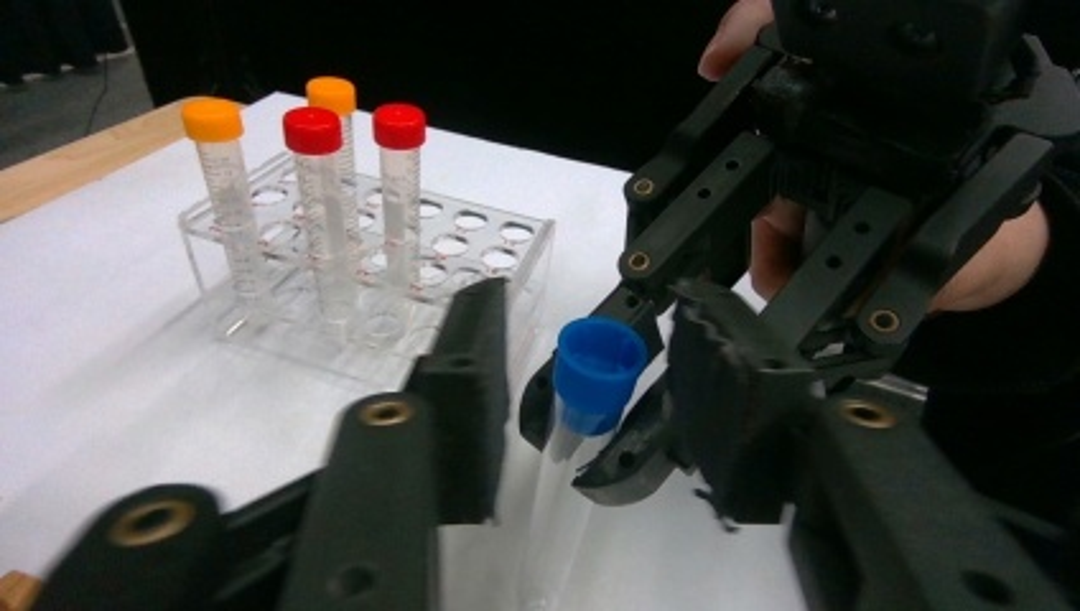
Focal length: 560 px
- If someone who confuses left with right were asked to point at the object on the right here, which would they point at, the blue-capped tube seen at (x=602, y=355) or the red cap seen at (x=398, y=120)?
= the red cap
- Would nudging the blue-capped tube leftward in the camera's view give it more room from the red cap seen at (x=398, y=120)?
= no
- Dragging both straight at the camera, does the blue-capped tube reach it after the red cap seen at (x=398, y=120)?
= no
